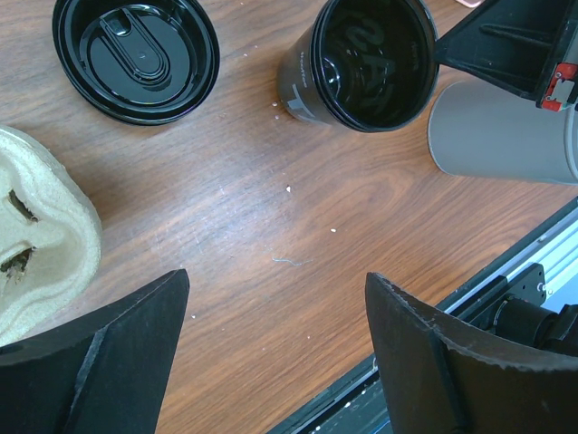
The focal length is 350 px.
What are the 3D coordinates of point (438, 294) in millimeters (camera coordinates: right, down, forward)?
(188, 97, 437)

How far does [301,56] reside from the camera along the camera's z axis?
0.757 ft

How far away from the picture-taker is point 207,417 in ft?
1.056

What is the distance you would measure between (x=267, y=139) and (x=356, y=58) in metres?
0.095

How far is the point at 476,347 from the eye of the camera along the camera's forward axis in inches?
2.78

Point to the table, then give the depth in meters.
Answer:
(272, 207), 0.315 meters

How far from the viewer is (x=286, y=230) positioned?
0.326m

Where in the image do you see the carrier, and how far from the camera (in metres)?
(40,235), 0.215 metres

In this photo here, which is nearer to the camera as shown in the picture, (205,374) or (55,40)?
(55,40)

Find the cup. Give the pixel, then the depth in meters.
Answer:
(366, 58), 0.266 meters

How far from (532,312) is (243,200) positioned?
408 mm

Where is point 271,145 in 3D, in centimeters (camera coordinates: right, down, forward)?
(-1.5, -6.1, 30.4)

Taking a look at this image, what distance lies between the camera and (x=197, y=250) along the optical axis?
11.50 inches

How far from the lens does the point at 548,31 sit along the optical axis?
168 millimetres

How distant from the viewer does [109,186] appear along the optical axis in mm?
255

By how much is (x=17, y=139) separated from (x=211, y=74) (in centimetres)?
11.2

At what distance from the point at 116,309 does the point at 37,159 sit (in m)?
0.118

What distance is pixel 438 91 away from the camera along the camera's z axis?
0.378 m

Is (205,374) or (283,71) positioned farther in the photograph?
(205,374)

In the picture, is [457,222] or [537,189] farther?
[537,189]

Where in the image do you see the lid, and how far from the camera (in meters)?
(136, 58), 0.221 meters
